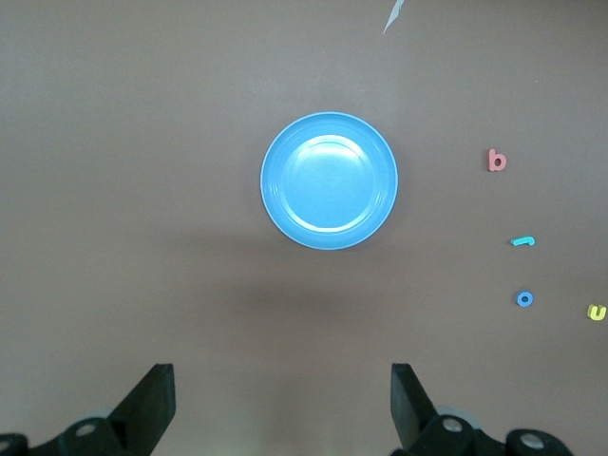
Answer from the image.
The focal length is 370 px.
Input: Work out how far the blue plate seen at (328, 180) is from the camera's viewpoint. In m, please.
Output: 0.546 m.
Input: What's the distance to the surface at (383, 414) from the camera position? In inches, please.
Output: 24.3 in.
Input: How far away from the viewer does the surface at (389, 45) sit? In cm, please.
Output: 51.8 cm.
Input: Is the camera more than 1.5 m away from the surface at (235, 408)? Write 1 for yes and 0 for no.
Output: 0
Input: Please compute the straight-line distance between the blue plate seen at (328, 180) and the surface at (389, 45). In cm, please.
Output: 21.0 cm.
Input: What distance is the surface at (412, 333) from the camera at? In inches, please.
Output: 23.4 in.
